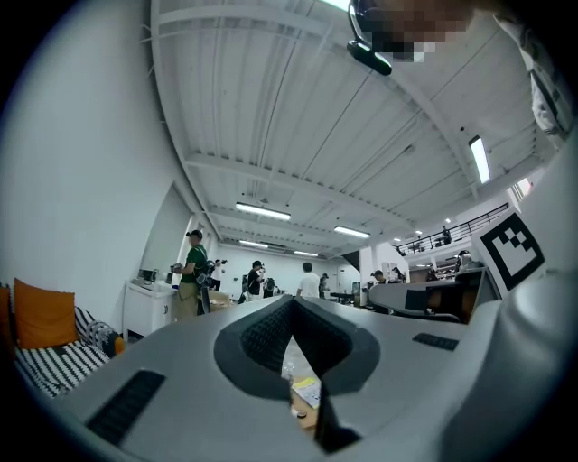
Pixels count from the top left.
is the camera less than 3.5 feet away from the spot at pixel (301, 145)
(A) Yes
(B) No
(B) No
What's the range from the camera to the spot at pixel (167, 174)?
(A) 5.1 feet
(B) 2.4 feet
(A) 5.1 feet
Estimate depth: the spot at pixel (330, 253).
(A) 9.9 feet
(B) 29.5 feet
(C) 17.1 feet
(C) 17.1 feet
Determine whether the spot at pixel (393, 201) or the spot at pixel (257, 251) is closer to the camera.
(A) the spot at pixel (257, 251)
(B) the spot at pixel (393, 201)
(B) the spot at pixel (393, 201)
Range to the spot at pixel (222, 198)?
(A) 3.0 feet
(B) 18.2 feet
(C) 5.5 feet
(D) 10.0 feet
(D) 10.0 feet
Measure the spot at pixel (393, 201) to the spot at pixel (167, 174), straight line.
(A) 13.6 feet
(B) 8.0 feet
(A) 13.6 feet
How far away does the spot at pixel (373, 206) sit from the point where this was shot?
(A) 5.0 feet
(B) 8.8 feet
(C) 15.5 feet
(B) 8.8 feet
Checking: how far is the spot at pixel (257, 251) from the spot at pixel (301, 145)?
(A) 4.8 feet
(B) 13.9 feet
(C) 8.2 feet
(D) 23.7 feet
(B) 13.9 feet
